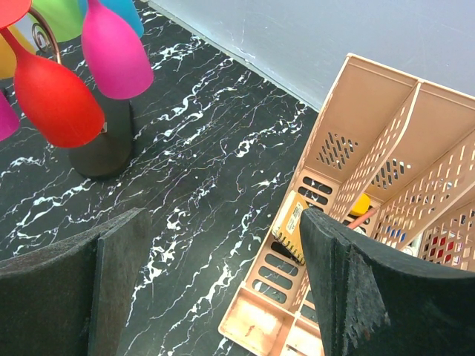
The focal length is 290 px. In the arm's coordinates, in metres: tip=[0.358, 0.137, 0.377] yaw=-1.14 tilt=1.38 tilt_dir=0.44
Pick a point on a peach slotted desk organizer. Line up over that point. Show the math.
Peach slotted desk organizer: pixel (391, 139)
Where the gripper would land: (229, 299)
Offset right in the picture ≈ 0.179 m
Offset up in the picture ≈ 0.133 m
Picture right, in the arm's axes = (cos(yaw), sin(yaw)) = (cos(-1.14), sin(-1.14)) = (0.418, -0.909)
Picture up, in the arm's axes = (-sin(yaw), cos(yaw)) = (0.909, 0.418)
Move = offset right * picture right + offset up * picture up = 0.179 * (0.418, -0.909) + 0.133 * (0.909, 0.418) = (0.196, -0.107) m
New position = tip + move = (0.358, 0.137) + (0.196, -0.107) = (0.554, 0.030) m
Distance to move = sqrt(0.196^2 + (-0.107)^2) = 0.223 m
Already lined up (within 0.02 m)? 0.223 >= 0.02, so no
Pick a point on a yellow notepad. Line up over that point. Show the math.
Yellow notepad: pixel (286, 231)
Where the gripper would land: (229, 299)
Offset right in the picture ≈ 0.085 m
Offset up in the picture ≈ 0.084 m
Picture right, in the arm's axes = (cos(yaw), sin(yaw)) = (cos(-1.14), sin(-1.14)) = (0.418, -0.909)
Picture up, in the arm's axes = (-sin(yaw), cos(yaw)) = (0.909, 0.418)
Move = offset right * picture right + offset up * picture up = 0.085 * (0.418, -0.909) + 0.084 * (0.909, 0.418) = (0.112, -0.042) m
New position = tip + move = (0.358, 0.137) + (0.112, -0.042) = (0.470, 0.095) m
Distance to move = sqrt(0.112^2 + (-0.042)^2) = 0.120 m
Already lined up (within 0.02 m)? 0.120 >= 0.02, so no
